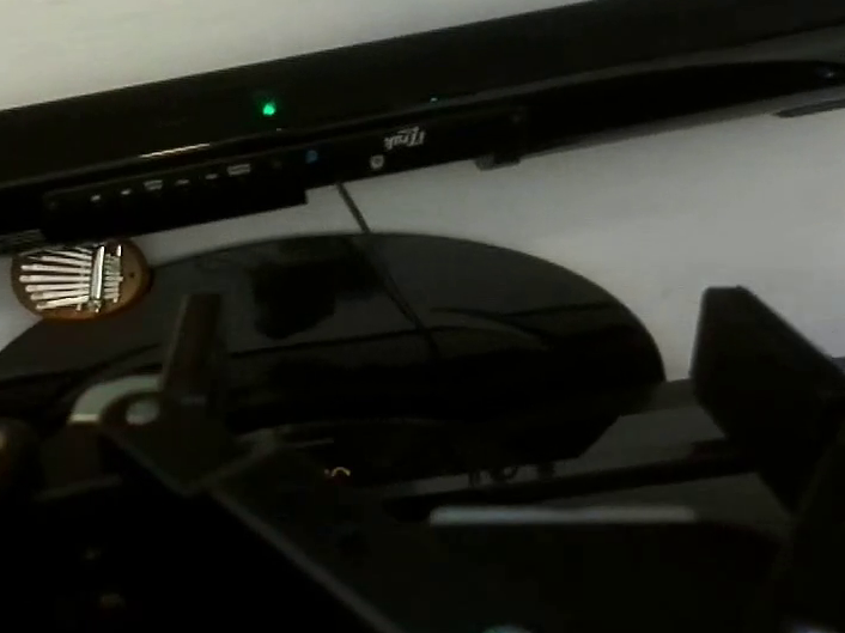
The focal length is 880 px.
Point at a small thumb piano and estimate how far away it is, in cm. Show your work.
Pixel: (79, 279)
Edge pixels: (13, 289), (150, 273)
Size in the image = sqrt((150 - 13)^2 + (289 - 273)^2) = 138 px
Physical size ≈ 7.1 cm
Distance = focal length * physical size / size in the image = 880 * 7.1 / 138 = 45.3 cm
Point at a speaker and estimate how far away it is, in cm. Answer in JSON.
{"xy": [8, 150], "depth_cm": 40.6}
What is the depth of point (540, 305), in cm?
48.1
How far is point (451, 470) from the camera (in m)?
0.397
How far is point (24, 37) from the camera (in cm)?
45.6
